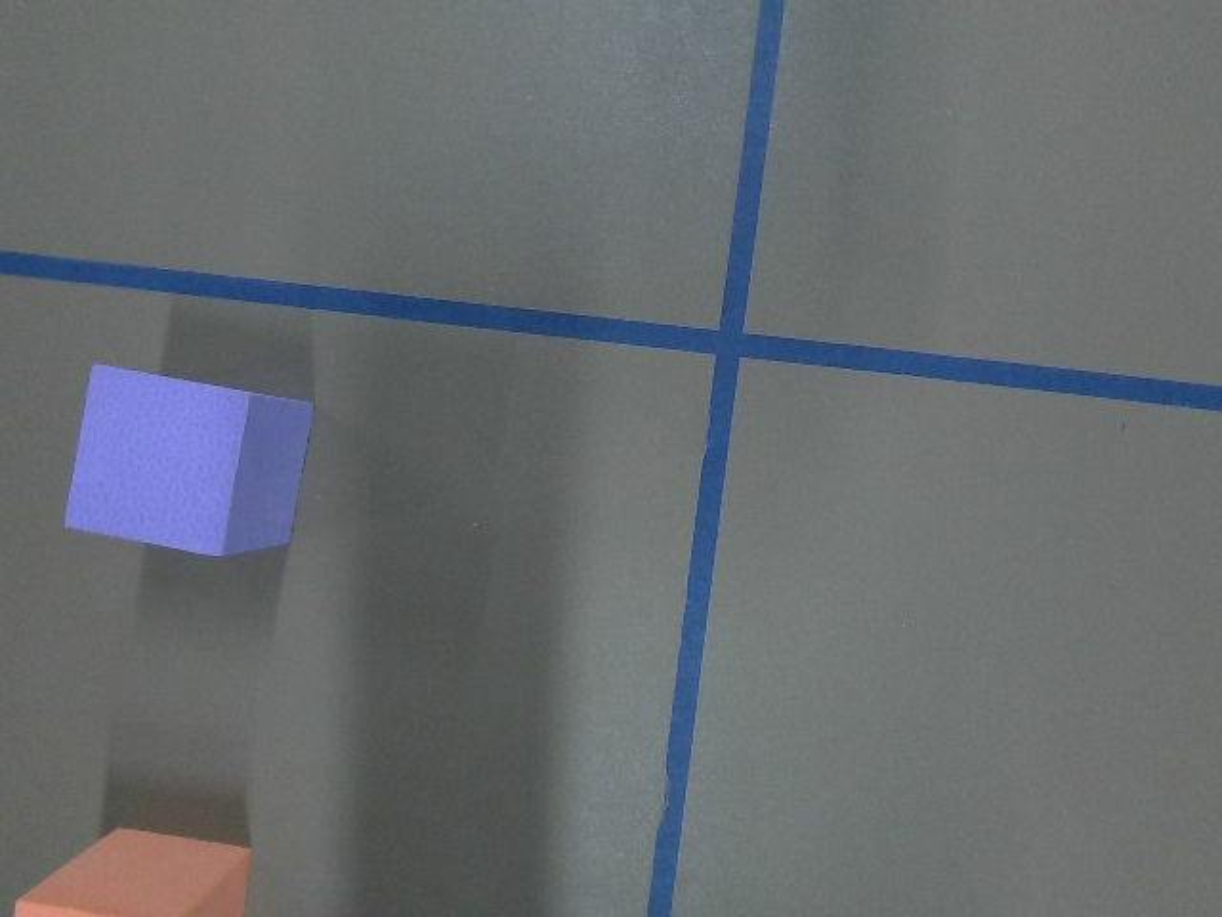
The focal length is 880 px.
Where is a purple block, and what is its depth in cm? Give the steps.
Pixel: (188, 467)
Edge pixels: (174, 546), (203, 385)
Apparent span = √((203 - 174)² + (546 - 385)²) = 164 px
Real span ≈ 5.9 cm
Depth = focal length · real span / apparent span = 880 · 5.9 / 164 = 31.7 cm
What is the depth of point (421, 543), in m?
0.375
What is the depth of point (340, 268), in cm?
37.6
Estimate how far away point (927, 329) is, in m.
0.364
